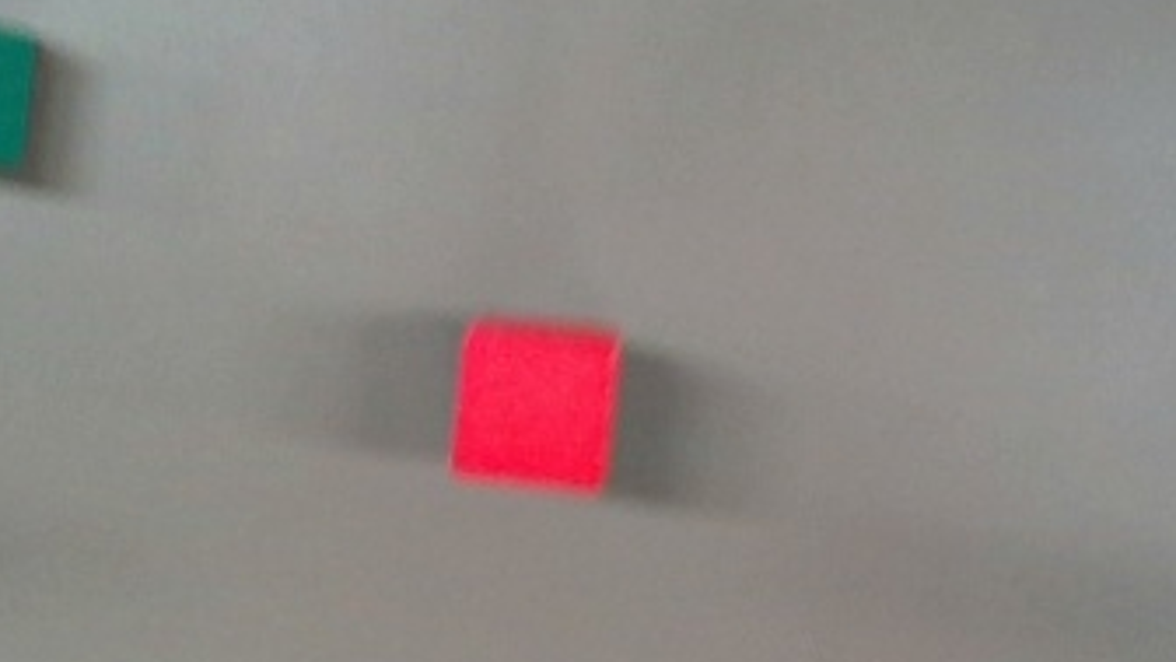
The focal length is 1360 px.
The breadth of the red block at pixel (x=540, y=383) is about 5.4 cm.
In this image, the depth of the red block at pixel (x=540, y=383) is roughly 45.9 cm.
